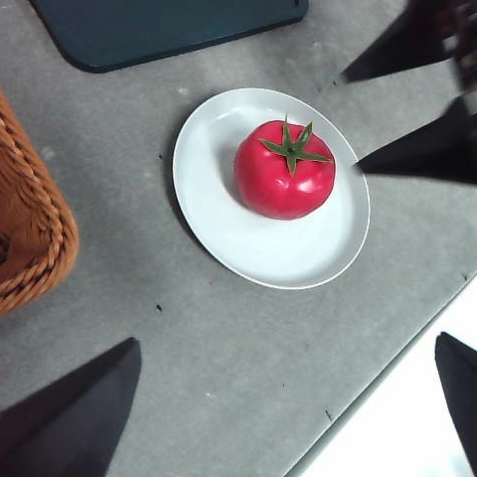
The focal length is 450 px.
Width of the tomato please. 8.2 cm
